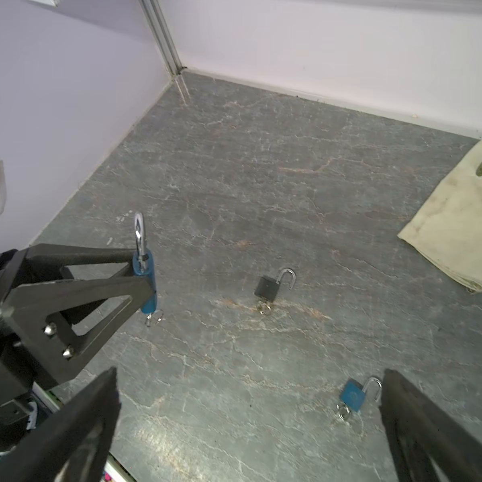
Measured at the fingertips, my distance to the small blue padlock at x=353, y=395 is 13 in.
Right now, the lock at x=267, y=288 is 13 in from the gripper tips.
